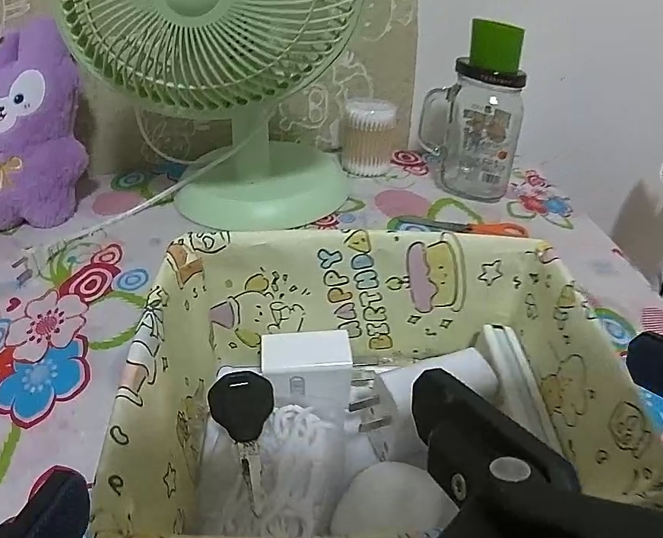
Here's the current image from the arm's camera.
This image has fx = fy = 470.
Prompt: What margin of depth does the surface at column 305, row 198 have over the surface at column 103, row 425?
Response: ~18.6 cm

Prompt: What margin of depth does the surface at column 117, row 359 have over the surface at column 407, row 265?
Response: ~4.5 cm

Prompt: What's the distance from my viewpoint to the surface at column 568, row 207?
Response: ~48.8 cm

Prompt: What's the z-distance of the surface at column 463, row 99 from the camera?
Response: ~42.8 cm

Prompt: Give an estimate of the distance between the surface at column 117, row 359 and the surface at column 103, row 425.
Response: ~5.3 cm

